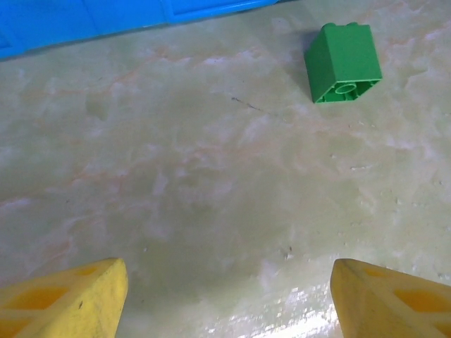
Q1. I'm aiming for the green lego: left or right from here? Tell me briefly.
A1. I'm going with right.

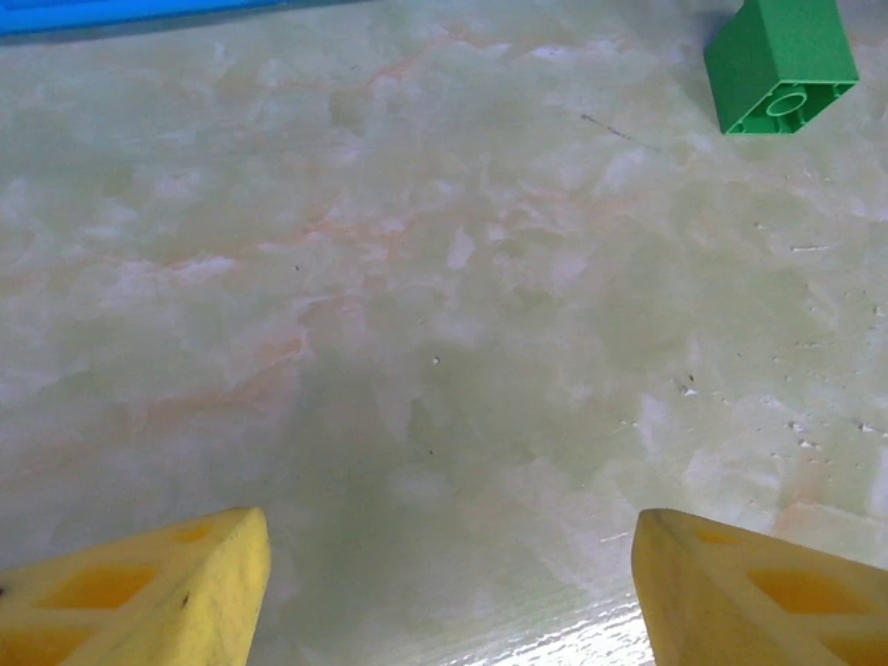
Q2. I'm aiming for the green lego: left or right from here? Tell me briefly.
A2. I'm going with right.

